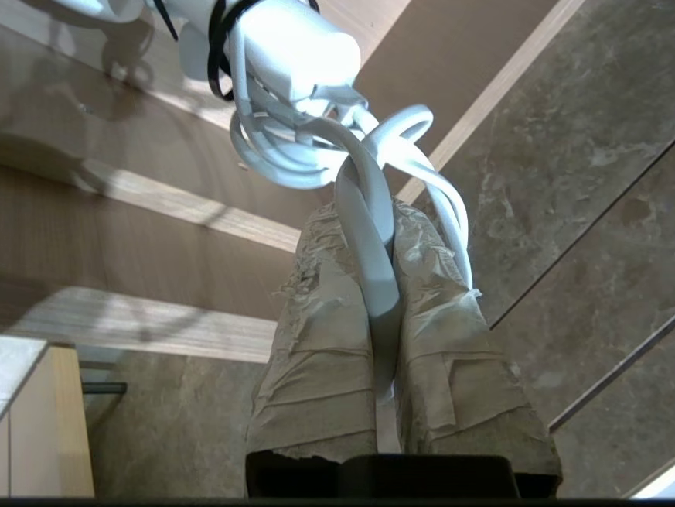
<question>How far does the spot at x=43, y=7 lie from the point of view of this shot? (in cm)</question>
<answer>26.4</answer>
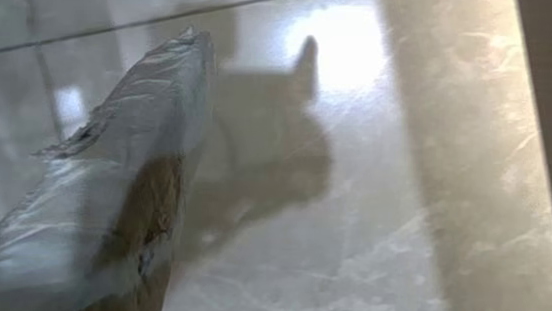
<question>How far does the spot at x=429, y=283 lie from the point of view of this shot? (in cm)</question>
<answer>64.6</answer>
